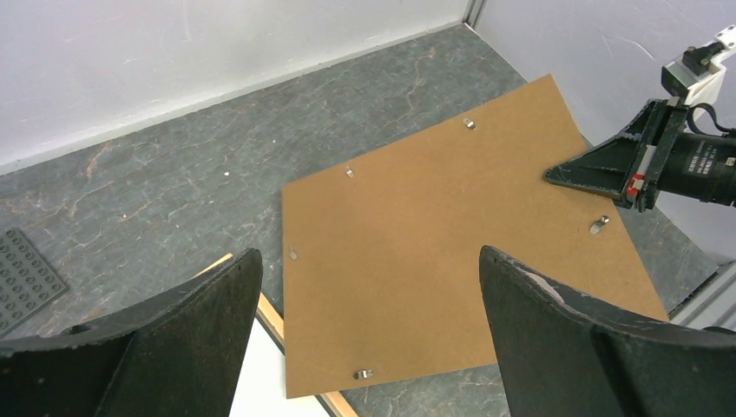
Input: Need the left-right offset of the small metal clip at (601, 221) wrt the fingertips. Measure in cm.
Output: right by 22.9 cm
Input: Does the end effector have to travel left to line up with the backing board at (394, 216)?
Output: no
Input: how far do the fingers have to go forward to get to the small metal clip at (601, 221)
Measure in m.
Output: 0.143 m
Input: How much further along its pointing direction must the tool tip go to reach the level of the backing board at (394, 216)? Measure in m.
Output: 0.218 m
